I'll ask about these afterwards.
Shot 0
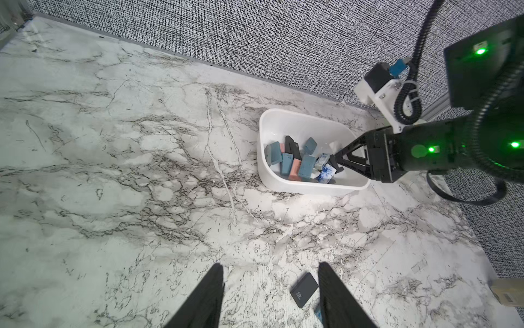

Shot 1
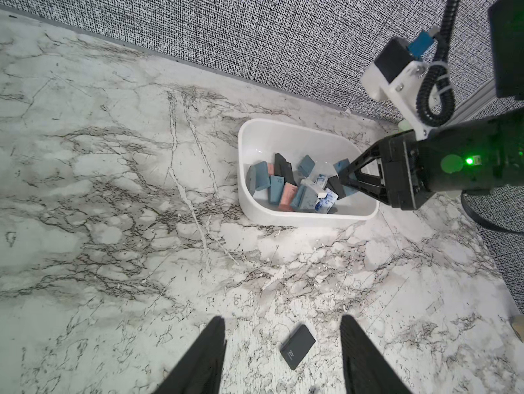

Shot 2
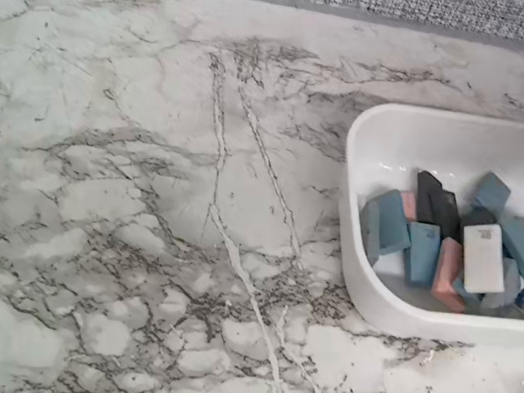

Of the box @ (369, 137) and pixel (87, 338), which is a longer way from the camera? The box @ (369, 137).
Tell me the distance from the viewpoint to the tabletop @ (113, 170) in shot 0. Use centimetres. 28.0 cm.
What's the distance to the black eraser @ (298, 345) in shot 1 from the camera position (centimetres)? 27.4 cm.
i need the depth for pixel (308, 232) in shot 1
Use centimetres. 36.4 cm.
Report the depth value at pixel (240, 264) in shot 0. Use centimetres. 28.1 cm.
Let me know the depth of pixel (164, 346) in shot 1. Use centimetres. 24.1 cm.
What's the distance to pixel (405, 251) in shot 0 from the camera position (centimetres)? 40.4 cm.
